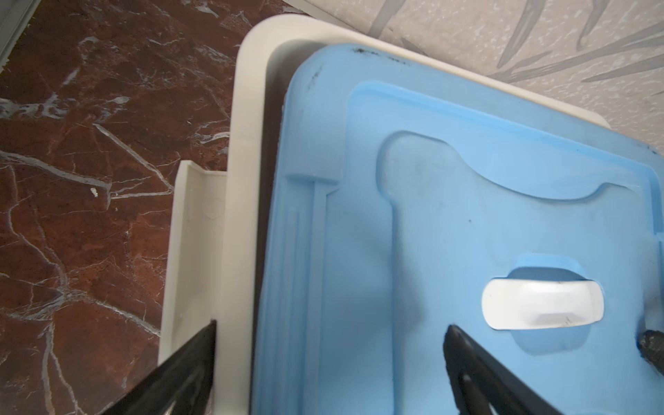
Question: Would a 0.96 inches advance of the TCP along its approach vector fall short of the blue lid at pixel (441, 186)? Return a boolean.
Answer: true

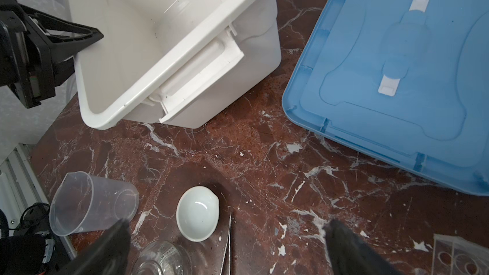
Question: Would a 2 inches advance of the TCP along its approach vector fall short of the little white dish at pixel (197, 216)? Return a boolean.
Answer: true

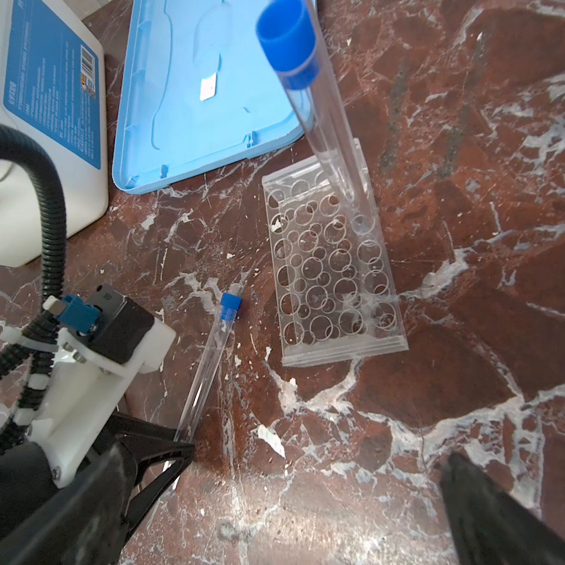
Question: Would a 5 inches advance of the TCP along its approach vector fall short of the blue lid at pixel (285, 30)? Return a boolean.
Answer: false

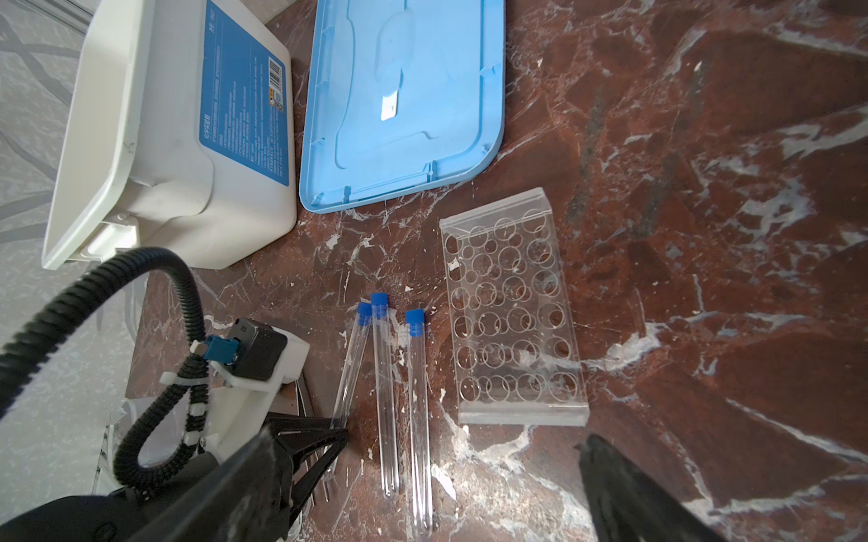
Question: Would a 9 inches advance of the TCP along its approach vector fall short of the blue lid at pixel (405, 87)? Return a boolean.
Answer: true

